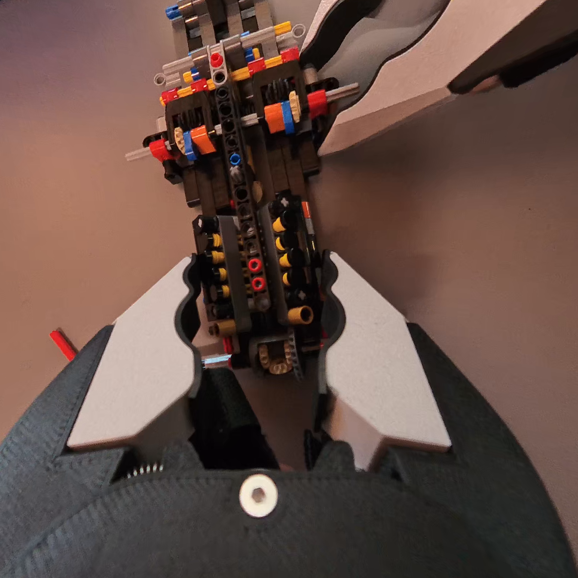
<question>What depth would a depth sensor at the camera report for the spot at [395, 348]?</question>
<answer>Around 8.6 cm</answer>
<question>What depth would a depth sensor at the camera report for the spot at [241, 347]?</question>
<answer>Around 13.7 cm</answer>
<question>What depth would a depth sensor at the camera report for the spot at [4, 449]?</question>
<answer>Around 5.4 cm</answer>
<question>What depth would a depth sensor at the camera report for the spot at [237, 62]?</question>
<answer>Around 14.5 cm</answer>
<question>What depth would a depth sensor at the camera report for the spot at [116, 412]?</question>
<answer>Around 6.3 cm</answer>
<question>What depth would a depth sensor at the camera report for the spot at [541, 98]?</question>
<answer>Around 15.4 cm</answer>
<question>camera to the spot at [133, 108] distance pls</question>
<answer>Around 17.6 cm</answer>
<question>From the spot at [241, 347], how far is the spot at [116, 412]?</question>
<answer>Around 7.6 cm</answer>
